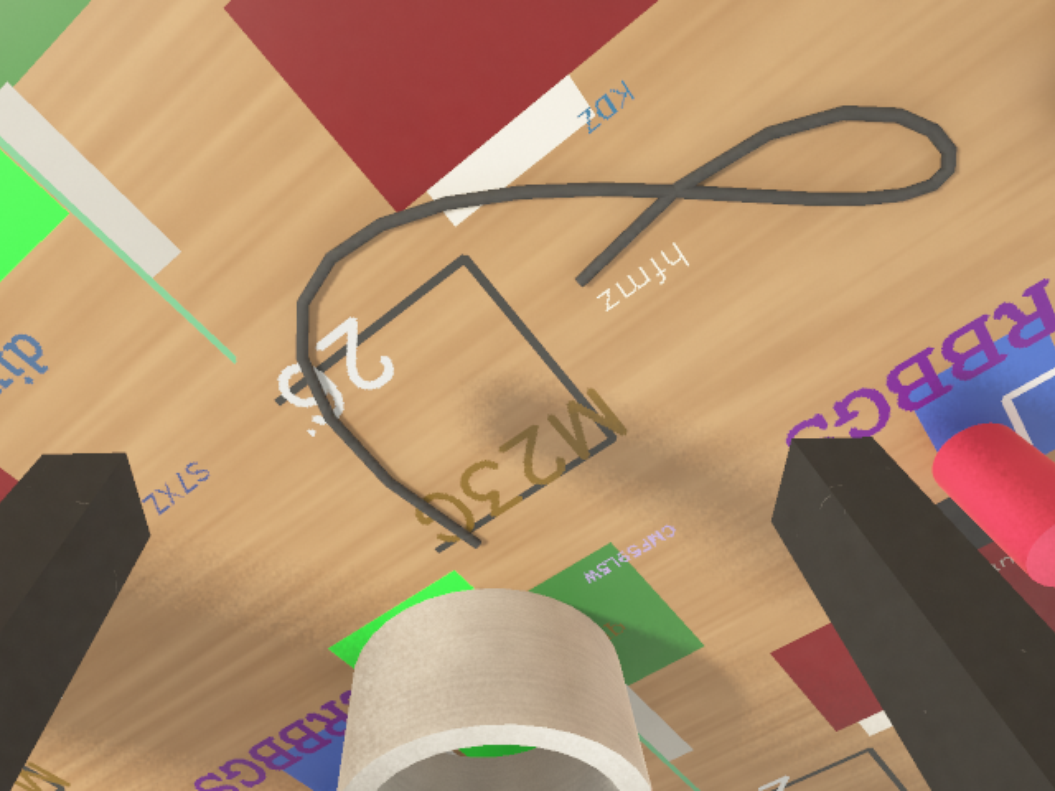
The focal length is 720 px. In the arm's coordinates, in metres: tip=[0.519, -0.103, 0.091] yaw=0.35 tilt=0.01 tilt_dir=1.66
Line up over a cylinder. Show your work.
Cylinder: at (1031, 506)
Going straight down, the gripper lands at: (458, 308)
Gap right in the picture ≈ 0.138 m
Gap up in the picture ≈ -0.042 m
Picture right, in the arm's axes = (cos(yaw), sin(yaw)) = (cos(0.35), sin(0.35)) = (0.939, 0.343)
Picture up, in the arm's axes = (-sin(yaw), cos(yaw)) = (-0.343, 0.939)
Move = gap right × picture right + gap up × picture up = 0.138 × (0.939, 0.343) + (-0.042) × (-0.343, 0.939) = (0.144, 0.008) m
New position = tip + move = (0.519, -0.103) + (0.144, 0.008) = (0.663, -0.095) m
Distance to move = √(0.144² + 0.008²) = 0.144 m
Lined up already (within 0.02 m)? 0.144 ≥ 0.02, so no
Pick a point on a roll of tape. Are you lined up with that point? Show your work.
Roll of tape: at (490, 696)
Going straight down, the gripper lands at: (458, 308)
Gap right in the picture ≈ 0.007 m
Gap up in the picture ≈ -0.094 m
Picture right, in the arm's axes = (cos(yaw), sin(yaw)) = (cos(0.35), sin(0.35)) = (0.939, 0.343)
Picture up, in the arm's axes = (-sin(yaw), cos(yaw)) = (-0.343, 0.939)
Move = gap right × picture right + gap up × picture up = 0.007 × (0.939, 0.343) + (-0.094) × (-0.343, 0.939) = (0.039, -0.086) m
New position = tip + move = (0.519, -0.103) + (0.039, -0.086) = (0.558, -0.189) m
Distance to move = √(0.039² + (-0.086)²) = 0.094 m
Lined up (within 0.02 m)? 0.094 ≥ 0.02, so no
